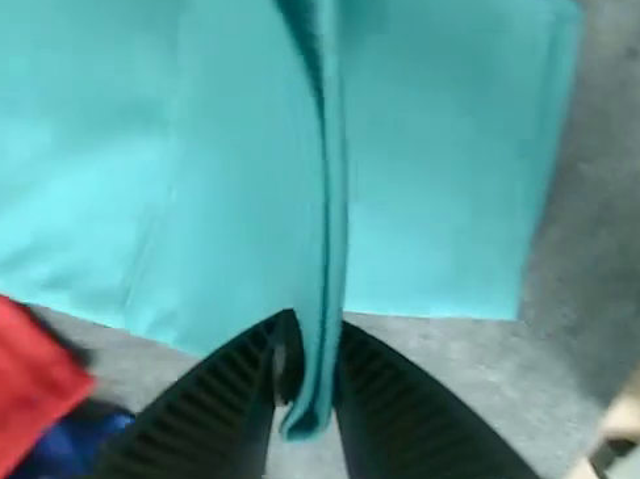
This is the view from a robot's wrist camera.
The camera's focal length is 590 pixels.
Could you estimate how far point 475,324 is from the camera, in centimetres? 22.4 centimetres.
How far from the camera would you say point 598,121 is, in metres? 0.193 metres.
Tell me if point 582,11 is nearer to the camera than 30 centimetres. Yes.
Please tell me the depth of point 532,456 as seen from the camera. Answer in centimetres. 24.4 centimetres.
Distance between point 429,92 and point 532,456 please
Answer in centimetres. 15.6 centimetres.
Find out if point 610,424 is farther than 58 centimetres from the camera No.
